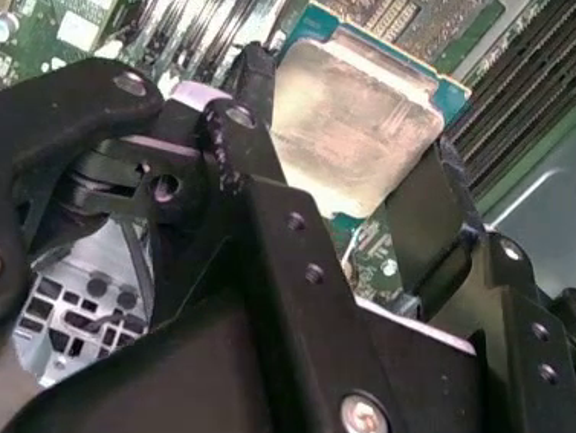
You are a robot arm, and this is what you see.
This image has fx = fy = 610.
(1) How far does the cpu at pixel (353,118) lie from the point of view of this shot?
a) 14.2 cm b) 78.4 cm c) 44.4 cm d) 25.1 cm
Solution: a
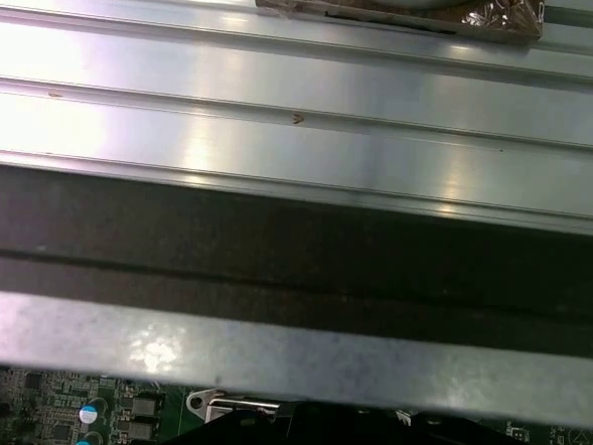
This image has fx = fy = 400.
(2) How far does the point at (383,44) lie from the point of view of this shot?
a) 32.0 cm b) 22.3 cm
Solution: b
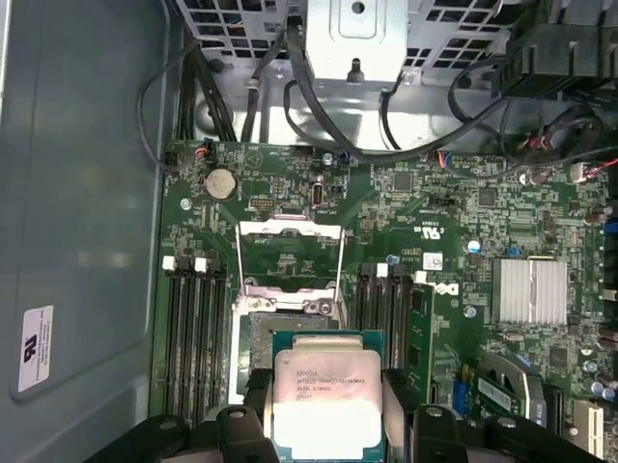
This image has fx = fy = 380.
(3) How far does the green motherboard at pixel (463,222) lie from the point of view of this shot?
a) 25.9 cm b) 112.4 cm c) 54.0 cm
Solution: a
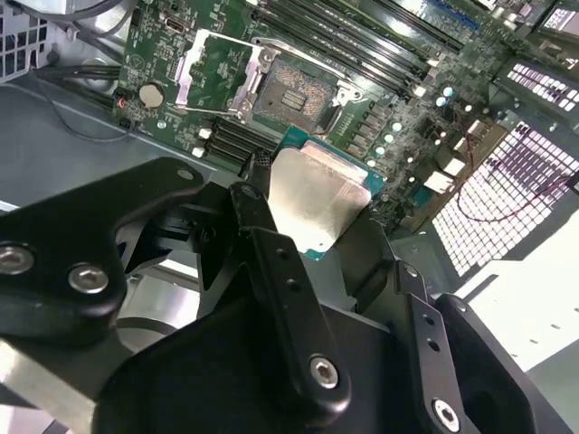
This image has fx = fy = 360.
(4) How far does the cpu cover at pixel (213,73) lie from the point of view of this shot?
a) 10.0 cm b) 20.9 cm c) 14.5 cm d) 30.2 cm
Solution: d
